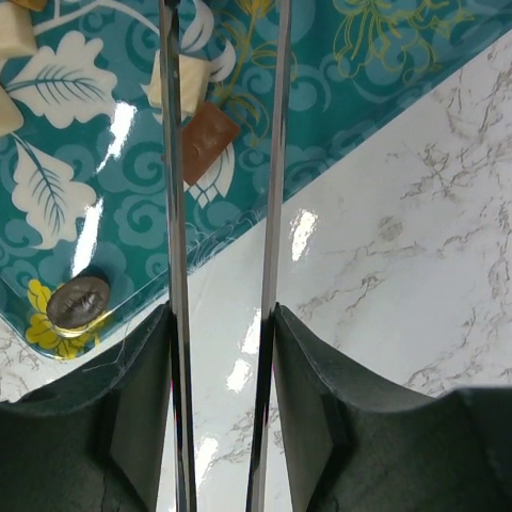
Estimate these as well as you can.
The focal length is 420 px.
To line the gripper up with the tray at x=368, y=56, it needs to move 6.9 cm to the right.
Moving straight along its axis, the tool tip reaches the level of the tray after 11.7 cm.
